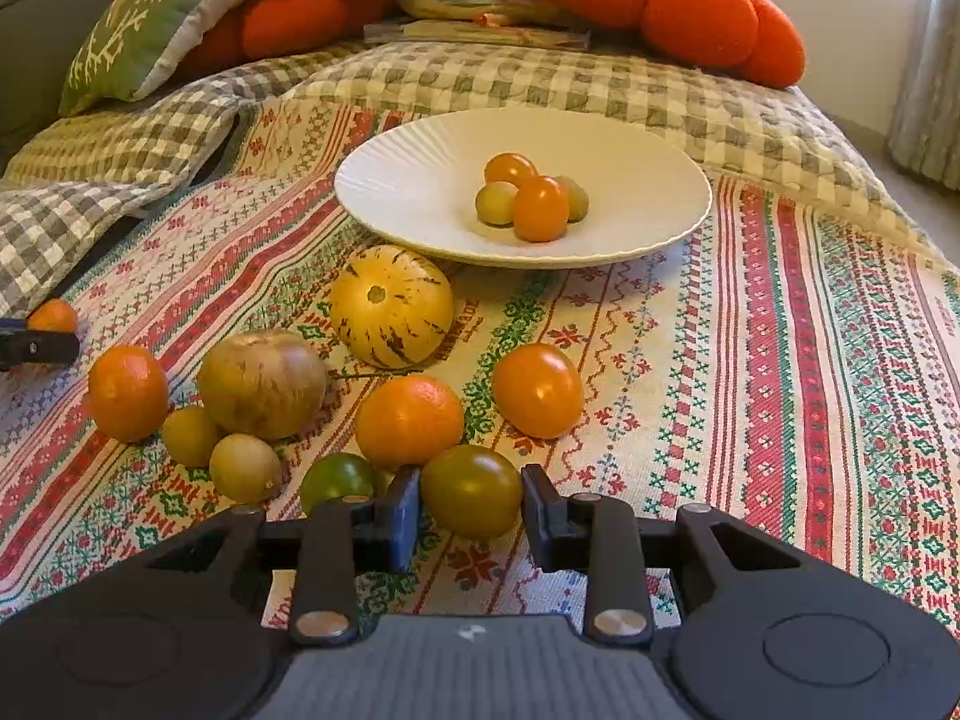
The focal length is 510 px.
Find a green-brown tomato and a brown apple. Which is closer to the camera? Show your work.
Green-brown tomato: pixel (472, 490), depth: about 12.7 cm
Brown apple: pixel (262, 382), depth: about 16.9 cm
Depths: 12.7 < 16.9
Closer: green-brown tomato
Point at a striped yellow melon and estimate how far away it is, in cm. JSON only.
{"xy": [391, 306], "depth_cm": 19.6}
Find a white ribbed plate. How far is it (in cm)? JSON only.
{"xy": [420, 190], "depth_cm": 29.5}
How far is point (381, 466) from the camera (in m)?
0.166
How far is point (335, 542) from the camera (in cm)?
7.8
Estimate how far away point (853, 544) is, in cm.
14.6
